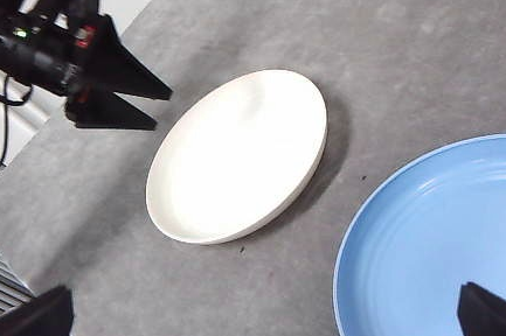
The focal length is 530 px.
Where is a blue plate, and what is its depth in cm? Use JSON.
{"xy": [489, 268], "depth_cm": 33.3}
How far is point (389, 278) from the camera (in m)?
0.359
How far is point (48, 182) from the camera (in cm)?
68.4
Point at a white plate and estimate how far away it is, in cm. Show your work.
Position in the image: (238, 153)
Opposite edges: (163, 233), (314, 82)
Span in pixels = √((314 - 163)² + (233 - 82)²) = 214 px
Physical span ≈ 19.6 cm
Depth = focal length × physical span / span in pixels = 530 × 19.6 / 214 = 48.5 cm
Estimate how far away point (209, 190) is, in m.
0.512
